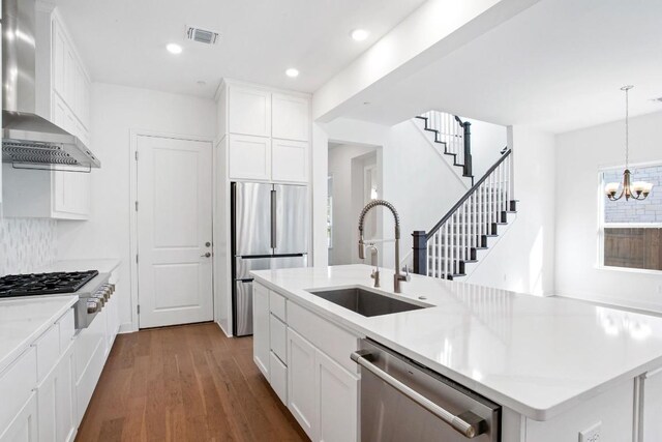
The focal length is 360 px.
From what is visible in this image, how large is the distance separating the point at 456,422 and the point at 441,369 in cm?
14

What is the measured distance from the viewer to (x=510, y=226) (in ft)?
19.0

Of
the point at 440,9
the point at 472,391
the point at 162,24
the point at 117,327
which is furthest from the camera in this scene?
the point at 117,327

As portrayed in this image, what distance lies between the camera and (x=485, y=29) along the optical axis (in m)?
2.30

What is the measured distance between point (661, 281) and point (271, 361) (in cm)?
575

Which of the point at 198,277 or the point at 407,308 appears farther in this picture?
the point at 198,277

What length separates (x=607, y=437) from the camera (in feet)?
3.34

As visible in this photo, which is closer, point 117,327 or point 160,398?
point 160,398

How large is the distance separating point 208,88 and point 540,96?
4081 millimetres

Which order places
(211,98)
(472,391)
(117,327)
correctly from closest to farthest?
(472,391) → (117,327) → (211,98)

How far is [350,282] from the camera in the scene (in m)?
2.34

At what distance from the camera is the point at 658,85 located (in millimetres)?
4152

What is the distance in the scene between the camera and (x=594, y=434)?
3.19 ft

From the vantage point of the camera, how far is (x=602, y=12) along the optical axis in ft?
8.91

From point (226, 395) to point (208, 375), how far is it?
442 mm

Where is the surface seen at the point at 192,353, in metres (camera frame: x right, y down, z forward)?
(-1.34, 1.28, 3.46)

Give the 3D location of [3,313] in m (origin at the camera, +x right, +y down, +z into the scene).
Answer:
(-1.48, 0.42, 1.62)

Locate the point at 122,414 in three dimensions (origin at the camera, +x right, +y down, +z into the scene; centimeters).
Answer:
(-138, 128, 237)

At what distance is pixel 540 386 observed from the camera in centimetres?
86

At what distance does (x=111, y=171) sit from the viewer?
4.05 meters

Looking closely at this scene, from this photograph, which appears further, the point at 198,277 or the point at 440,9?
the point at 198,277

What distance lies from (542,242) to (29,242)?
7.02m

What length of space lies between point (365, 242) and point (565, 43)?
272cm
